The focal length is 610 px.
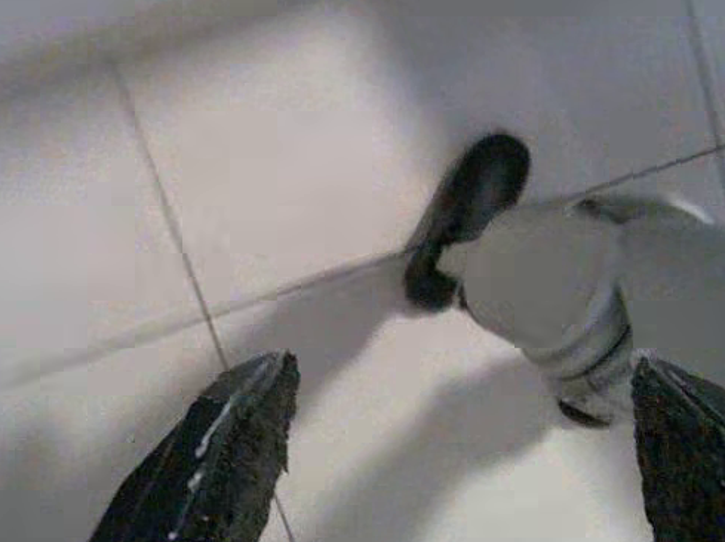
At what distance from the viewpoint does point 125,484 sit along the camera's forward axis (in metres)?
0.077

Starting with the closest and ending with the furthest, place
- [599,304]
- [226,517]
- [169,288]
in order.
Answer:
[226,517]
[599,304]
[169,288]

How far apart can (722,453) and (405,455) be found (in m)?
0.561

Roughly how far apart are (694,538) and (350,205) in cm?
50.8

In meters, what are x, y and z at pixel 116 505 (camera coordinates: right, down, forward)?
(-0.030, 0.029, 0.074)

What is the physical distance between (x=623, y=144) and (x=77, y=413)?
0.601 meters

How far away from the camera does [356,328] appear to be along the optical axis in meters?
0.601

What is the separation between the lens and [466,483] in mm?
621

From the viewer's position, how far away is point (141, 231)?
57.4 centimetres

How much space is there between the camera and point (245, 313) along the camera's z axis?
23.78 inches

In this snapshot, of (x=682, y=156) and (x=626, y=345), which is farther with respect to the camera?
(x=682, y=156)

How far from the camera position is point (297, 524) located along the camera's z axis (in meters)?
0.619

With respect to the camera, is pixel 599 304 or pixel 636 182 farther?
pixel 636 182

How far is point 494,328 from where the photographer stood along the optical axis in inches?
12.47

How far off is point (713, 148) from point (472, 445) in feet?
1.281

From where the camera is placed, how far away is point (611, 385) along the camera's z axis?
251 millimetres

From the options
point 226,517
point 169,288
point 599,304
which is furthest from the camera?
point 169,288

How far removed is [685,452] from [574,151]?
0.552 metres

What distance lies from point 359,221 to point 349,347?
0.126 meters

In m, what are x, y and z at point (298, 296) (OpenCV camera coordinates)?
(-0.062, 0.026, 0.601)

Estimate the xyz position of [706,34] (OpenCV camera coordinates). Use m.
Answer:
(0.343, -0.236, 0.589)

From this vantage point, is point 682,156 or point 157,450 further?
point 682,156

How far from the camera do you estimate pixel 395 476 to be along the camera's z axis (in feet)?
2.022
